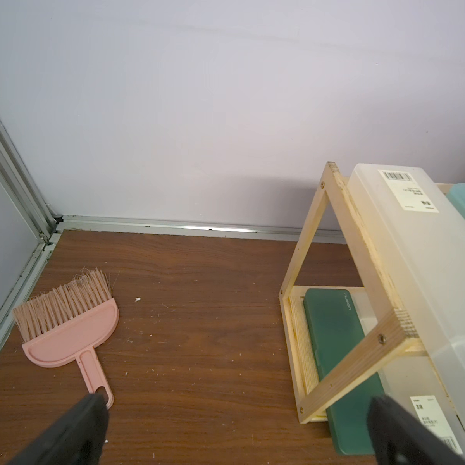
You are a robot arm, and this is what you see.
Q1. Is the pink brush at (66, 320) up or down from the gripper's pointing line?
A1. Down.

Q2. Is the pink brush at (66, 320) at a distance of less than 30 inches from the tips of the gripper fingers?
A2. Yes.

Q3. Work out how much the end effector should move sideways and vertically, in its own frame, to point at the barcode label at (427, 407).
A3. Right 8.8 inches, then down 8.2 inches.

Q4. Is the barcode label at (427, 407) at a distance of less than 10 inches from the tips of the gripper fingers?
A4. No.

